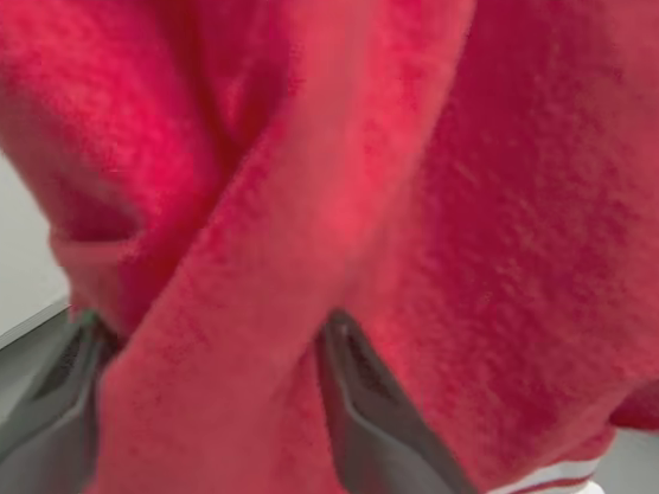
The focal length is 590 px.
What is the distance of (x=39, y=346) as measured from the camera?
2.136 feet

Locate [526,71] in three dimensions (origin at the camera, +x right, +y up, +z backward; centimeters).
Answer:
(3.5, 3.2, -11.8)

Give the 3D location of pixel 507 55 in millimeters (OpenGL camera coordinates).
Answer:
(31, 35, -117)

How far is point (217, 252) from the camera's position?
83mm

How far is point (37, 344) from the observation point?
0.655 m

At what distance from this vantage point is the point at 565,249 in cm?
12.7

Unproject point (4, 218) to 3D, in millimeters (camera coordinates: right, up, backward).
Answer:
(-310, 29, -510)

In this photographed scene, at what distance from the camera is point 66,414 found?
0.077m

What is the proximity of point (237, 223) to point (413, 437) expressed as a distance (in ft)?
0.123

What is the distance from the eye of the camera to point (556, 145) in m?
0.121

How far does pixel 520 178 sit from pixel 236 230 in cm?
6.7

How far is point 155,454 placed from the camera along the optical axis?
0.091 m

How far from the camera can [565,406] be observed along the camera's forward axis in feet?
0.451

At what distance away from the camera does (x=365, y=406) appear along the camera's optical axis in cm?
8.6
